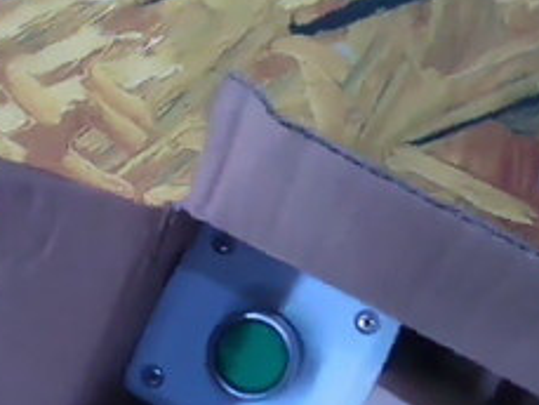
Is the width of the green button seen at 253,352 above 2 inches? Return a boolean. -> False
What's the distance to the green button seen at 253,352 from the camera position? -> Approx. 13.7 inches.
